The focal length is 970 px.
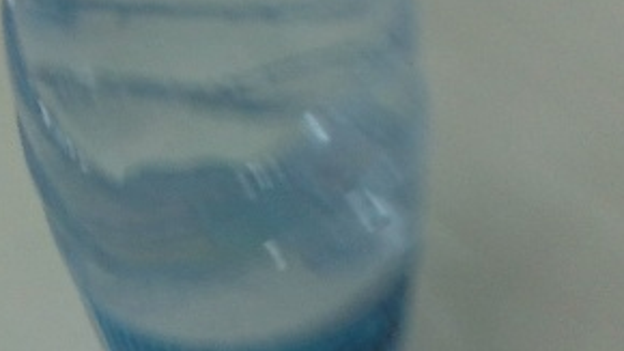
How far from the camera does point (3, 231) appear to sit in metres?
0.23

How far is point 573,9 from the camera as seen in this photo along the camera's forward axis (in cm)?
27.8

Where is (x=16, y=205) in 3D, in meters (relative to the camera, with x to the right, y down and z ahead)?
(-0.073, 0.007, 0.234)

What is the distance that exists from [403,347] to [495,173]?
5.4 cm

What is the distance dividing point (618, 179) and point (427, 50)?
0.06 meters

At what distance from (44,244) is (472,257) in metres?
0.10

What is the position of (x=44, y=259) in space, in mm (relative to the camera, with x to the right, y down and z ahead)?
(-63, 20, 225)

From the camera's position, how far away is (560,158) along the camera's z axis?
0.24 m

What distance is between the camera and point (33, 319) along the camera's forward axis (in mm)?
215

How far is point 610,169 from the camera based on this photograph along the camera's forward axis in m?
0.24

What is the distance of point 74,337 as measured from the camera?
0.21 m

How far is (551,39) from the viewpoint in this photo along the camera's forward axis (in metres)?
0.27

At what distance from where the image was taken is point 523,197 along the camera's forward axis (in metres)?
0.24

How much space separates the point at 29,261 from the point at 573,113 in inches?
5.52

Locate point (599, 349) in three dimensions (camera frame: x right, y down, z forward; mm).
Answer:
(60, 37, 213)

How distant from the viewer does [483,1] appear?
280 millimetres

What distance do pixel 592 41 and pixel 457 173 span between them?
60mm
